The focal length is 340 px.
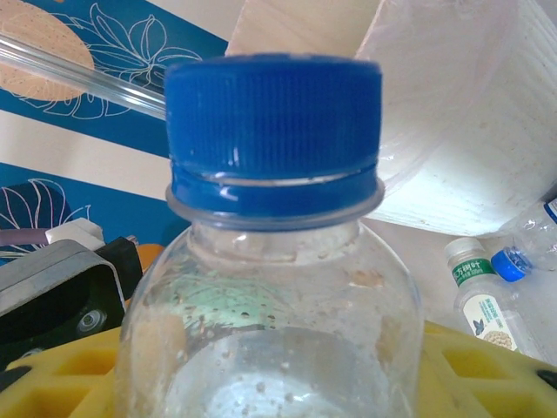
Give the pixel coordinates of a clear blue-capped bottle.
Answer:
(274,288)

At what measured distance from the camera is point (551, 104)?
24.7cm

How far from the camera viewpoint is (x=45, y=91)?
2.371ft

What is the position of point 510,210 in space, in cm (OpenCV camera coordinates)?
(21.3, 0.1, 30.9)

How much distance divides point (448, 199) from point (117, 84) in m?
0.771

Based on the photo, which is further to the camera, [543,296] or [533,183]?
[543,296]

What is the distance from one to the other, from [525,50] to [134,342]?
0.270 metres

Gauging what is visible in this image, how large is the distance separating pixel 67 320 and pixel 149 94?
0.805 m

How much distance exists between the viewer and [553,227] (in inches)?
11.27

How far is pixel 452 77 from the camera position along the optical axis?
18.2 cm

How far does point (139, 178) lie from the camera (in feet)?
2.594

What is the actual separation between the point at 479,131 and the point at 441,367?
8.01 inches

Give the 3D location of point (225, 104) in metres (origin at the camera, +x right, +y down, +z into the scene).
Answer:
(-0.007, -0.015, 0.049)

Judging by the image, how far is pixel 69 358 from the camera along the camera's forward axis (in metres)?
0.068

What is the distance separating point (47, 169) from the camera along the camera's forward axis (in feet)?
2.281

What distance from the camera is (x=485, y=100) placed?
208mm

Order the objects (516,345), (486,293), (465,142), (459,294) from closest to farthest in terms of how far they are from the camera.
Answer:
1. (465,142)
2. (516,345)
3. (486,293)
4. (459,294)

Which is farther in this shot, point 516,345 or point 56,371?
point 516,345
